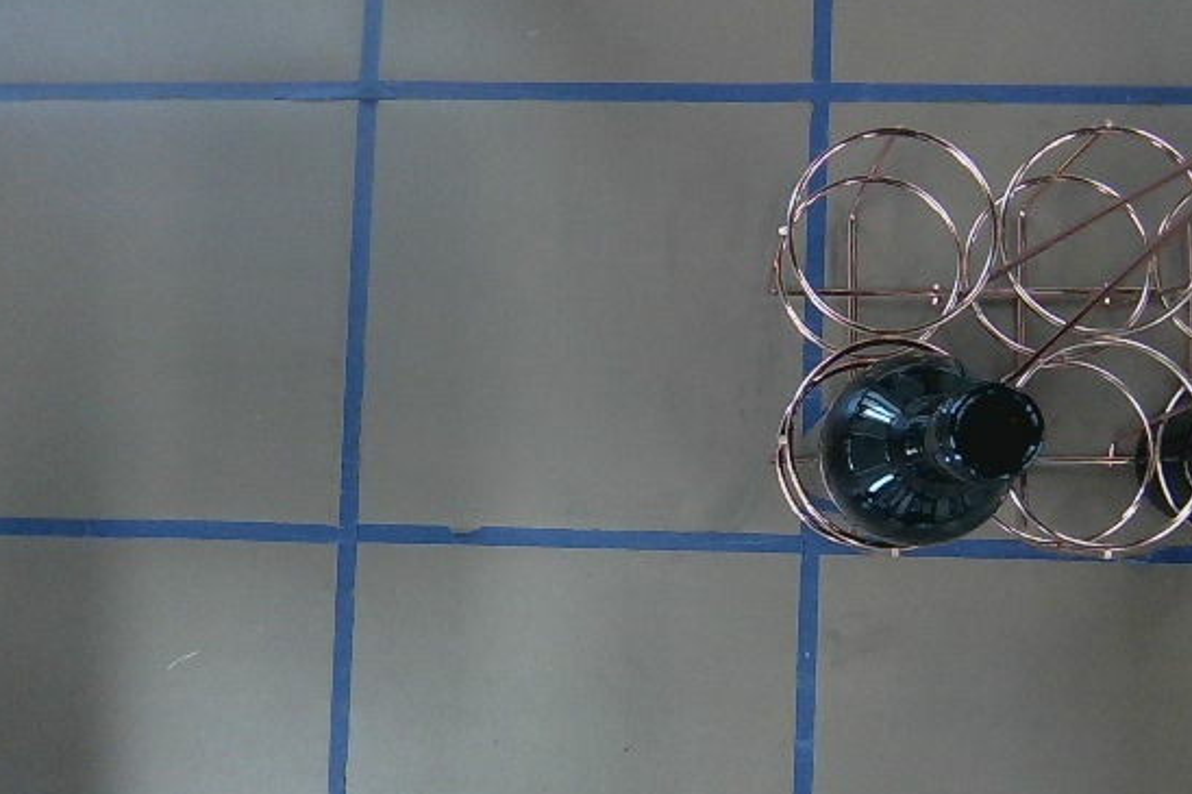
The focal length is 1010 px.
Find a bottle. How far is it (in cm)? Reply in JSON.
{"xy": [927, 442], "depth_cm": 29.3}
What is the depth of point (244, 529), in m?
0.538
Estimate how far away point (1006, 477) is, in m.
0.272
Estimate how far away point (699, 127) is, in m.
0.533
